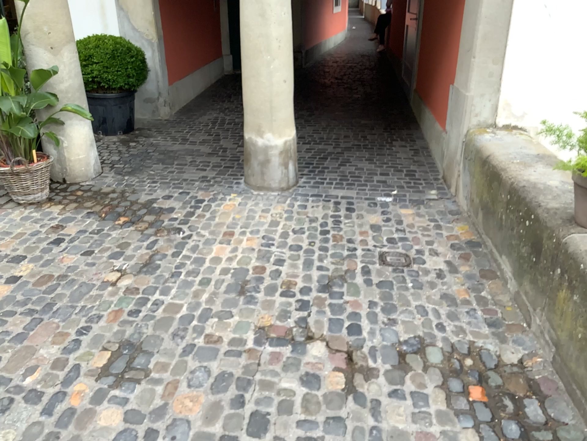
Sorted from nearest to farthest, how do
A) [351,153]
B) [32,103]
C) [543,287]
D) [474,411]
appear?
[474,411]
[543,287]
[32,103]
[351,153]

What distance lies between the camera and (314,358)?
2.24 m

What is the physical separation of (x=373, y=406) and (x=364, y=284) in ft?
2.95

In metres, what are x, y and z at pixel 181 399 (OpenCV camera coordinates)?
(-0.43, 0.72, 1.99)

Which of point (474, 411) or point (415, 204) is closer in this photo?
point (474, 411)

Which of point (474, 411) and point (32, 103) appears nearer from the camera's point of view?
point (474, 411)

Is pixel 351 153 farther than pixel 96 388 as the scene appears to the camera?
Yes

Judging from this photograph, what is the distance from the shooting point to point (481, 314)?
99.1 inches

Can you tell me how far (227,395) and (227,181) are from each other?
2386 millimetres

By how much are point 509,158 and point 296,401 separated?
193 centimetres

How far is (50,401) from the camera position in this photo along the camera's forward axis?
197cm

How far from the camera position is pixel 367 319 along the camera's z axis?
8.22ft

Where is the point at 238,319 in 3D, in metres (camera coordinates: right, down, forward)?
(-0.25, 0.50, 2.49)

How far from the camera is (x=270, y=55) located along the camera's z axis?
3529 mm

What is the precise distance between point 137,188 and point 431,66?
9.94 feet

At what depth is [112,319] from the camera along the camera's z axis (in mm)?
2467

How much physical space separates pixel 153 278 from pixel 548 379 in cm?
205

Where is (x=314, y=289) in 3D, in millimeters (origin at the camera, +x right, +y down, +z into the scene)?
(143, 382, 2740)

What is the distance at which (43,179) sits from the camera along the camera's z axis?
369cm

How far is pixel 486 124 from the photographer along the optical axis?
11.6 ft

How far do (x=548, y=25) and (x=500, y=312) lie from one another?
6.56 ft

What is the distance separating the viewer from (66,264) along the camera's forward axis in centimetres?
295

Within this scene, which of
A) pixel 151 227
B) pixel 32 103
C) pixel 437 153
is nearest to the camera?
pixel 151 227
